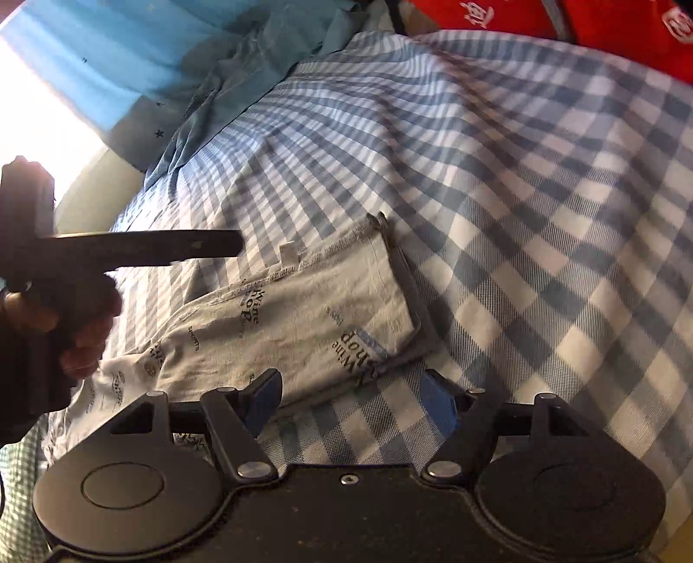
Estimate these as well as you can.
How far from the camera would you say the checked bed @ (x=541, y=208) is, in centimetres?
About 17 centimetres
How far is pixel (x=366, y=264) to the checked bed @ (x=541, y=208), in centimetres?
About 12 centimetres
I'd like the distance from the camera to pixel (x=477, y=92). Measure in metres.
About 0.25 metres
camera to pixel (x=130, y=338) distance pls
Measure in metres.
About 0.40 metres
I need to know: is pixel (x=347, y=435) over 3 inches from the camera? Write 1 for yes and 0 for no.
1
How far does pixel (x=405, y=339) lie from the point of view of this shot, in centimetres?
About 17 centimetres
